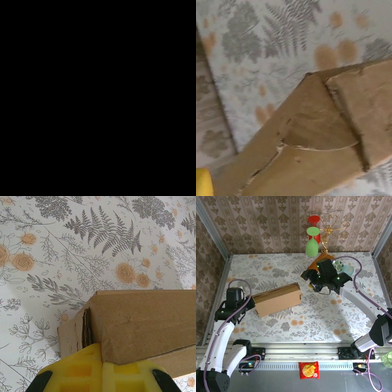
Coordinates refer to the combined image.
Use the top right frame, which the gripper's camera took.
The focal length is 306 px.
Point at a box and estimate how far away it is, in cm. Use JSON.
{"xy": [383, 113], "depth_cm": 17.0}
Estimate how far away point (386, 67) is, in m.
0.19
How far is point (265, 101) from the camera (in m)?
0.53
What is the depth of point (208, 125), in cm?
71.9
